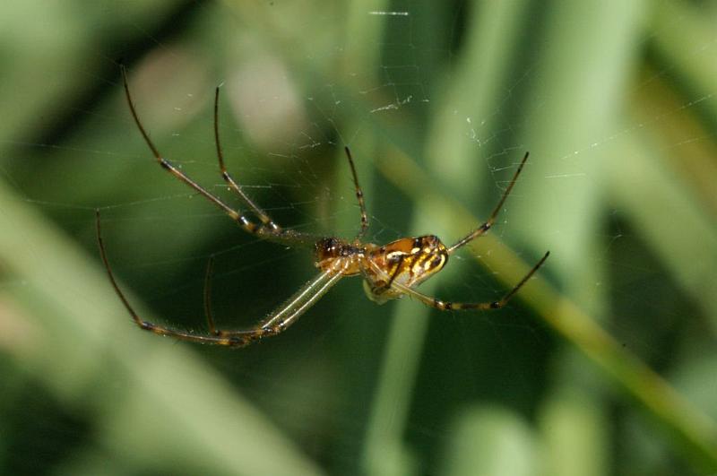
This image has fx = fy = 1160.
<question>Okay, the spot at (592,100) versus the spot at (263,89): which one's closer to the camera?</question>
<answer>the spot at (592,100)</answer>
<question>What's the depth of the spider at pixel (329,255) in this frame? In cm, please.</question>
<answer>approx. 8.7 centimetres</answer>
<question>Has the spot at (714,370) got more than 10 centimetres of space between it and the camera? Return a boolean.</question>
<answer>false</answer>
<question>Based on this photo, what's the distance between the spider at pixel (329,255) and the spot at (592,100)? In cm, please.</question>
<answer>approx. 2.8 centimetres</answer>
